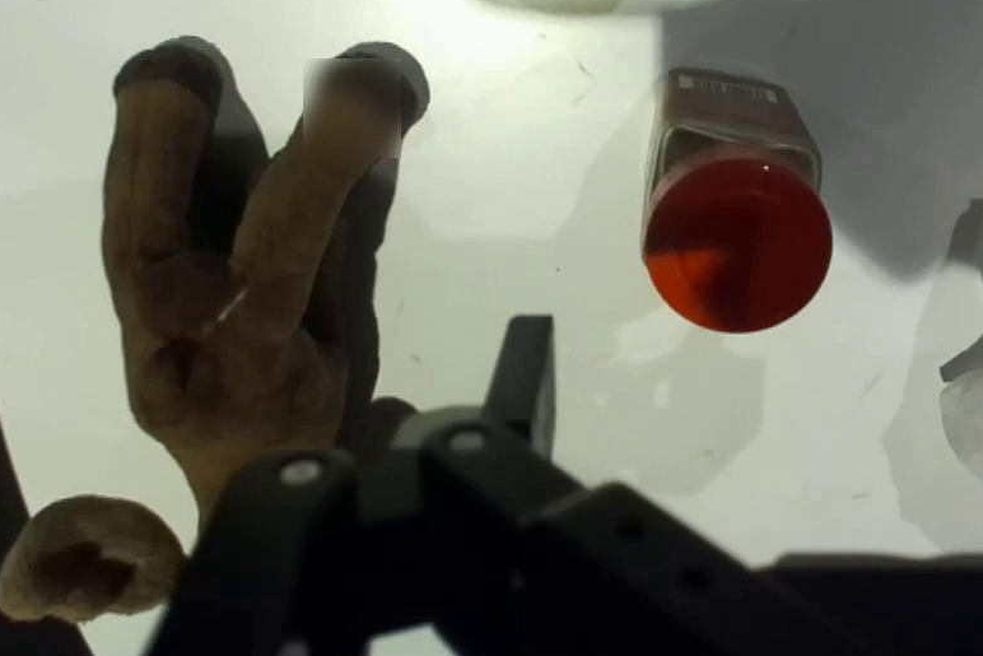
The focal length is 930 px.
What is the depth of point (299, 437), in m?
0.303
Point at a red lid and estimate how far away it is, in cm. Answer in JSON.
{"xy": [737, 226], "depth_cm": 21.2}
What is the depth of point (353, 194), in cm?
33.1
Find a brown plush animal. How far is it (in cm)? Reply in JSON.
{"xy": [234, 306], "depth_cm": 26.5}
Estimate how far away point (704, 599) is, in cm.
8.2
